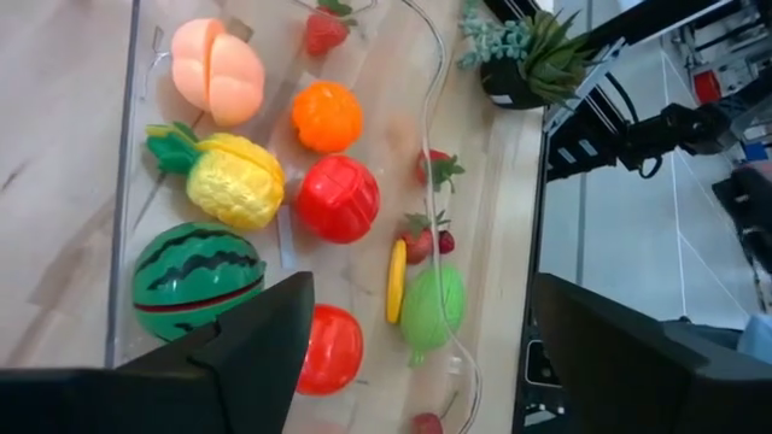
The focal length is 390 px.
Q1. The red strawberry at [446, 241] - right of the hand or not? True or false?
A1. True

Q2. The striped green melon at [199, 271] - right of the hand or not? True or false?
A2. False

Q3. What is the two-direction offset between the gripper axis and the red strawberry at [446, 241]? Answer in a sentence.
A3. The sideways and vertical offset from the gripper's axis to the red strawberry at [446, 241] is 4.0 centimetres right and 8.0 centimetres down.

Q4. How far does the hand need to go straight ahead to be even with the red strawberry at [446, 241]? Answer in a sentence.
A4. For the fingertips to be even with the red strawberry at [446, 241], the arm must advance 22.2 centimetres.

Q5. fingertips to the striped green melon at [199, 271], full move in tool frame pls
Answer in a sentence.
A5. Using the gripper's own axes, the move from the fingertips to the striped green melon at [199, 271] is 9.9 centimetres left, 2.9 centimetres down and 6.5 centimetres forward.

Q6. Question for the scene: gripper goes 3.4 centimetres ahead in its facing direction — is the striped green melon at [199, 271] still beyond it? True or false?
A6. True

